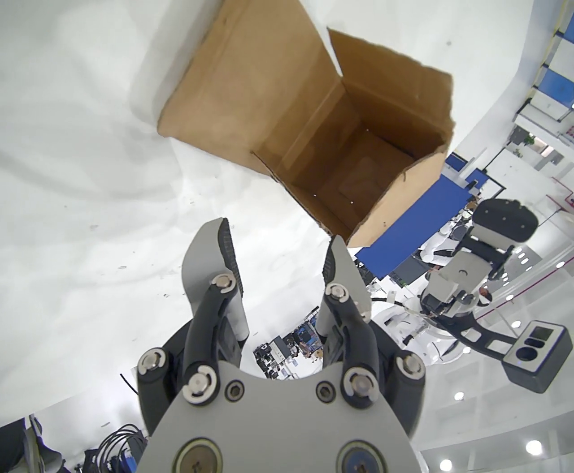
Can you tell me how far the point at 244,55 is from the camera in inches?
3.65

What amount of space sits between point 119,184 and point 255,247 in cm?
15.2

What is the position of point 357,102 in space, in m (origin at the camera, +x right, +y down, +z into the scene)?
(0.058, -0.103, 0.155)

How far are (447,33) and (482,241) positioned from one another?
0.215m

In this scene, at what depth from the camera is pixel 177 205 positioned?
0.132 metres

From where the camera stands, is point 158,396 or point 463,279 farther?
point 463,279

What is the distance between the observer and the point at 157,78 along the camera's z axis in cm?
8.0

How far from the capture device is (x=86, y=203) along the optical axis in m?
0.097

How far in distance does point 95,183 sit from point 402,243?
124.8 centimetres

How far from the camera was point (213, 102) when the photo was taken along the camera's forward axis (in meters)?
0.100

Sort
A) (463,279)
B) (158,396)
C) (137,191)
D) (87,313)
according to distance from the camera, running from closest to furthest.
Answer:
(158,396)
(137,191)
(87,313)
(463,279)

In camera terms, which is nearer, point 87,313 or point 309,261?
point 87,313

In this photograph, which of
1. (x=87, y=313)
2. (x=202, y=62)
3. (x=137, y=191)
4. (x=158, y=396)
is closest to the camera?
(x=158, y=396)

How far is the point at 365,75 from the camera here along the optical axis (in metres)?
0.120

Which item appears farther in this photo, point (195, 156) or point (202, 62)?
point (195, 156)

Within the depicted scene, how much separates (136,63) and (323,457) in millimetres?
133

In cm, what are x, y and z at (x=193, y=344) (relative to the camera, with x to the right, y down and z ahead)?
(-2.8, 3.3, 6.8)

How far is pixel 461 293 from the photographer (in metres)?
0.223

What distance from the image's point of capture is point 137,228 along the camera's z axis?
4.93 inches

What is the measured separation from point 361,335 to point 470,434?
9100 mm

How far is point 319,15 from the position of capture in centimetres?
9.9

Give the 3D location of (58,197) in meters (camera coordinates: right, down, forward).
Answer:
(-0.096, -0.019, 0.087)

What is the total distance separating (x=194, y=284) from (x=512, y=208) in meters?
0.319
